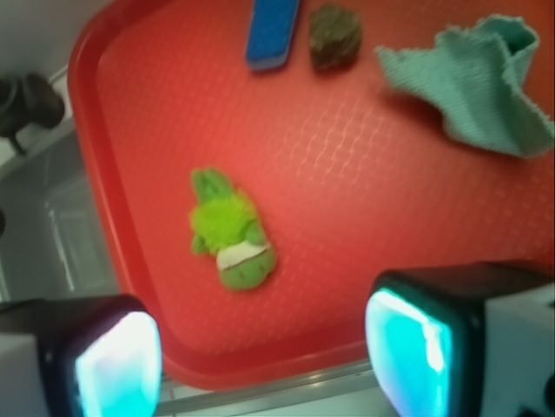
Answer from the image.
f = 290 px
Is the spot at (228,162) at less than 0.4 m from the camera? Yep.
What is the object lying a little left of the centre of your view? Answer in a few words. A green plush toy
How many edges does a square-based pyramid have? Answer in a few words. Eight edges
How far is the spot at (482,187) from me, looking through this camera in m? 0.15
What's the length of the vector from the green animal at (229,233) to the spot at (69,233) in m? 0.17
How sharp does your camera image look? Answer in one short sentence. The image looks soft and slightly blurry.
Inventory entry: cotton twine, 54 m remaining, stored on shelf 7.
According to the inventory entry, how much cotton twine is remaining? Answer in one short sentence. There are 54 m of cotton twine remaining.
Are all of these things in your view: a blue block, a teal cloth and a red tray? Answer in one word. Yes
